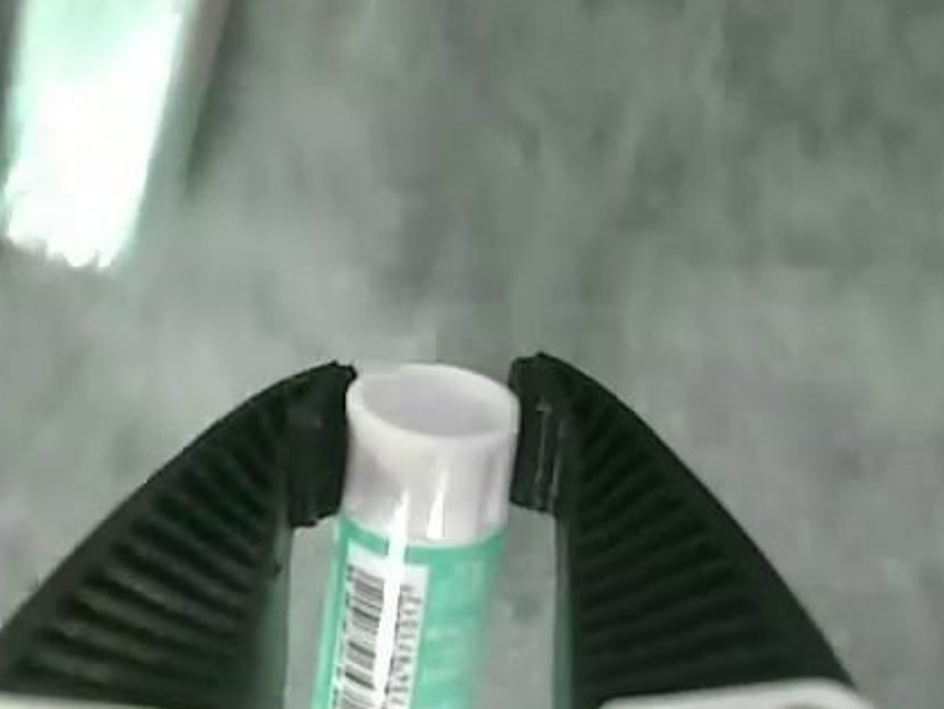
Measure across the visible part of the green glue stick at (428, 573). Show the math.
True span ~ 1.9 cm
Endpoints: (335, 564), (494, 581)
Span in the image = sqrt((494 - 335)**2 + (581 - 564)**2) = 160 px
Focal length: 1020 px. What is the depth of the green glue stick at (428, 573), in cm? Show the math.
Distance from the camera = focal length * true span / span in the image = 1020 * 1.9 / 160 = 12.1 cm
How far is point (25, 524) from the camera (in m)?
0.160
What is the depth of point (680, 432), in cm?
15.2
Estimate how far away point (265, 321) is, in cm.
14.4
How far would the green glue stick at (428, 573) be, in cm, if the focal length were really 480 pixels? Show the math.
Distance from the camera = focal length * true span / span in the image = 480 * 1.9 / 160 = 5.7 cm
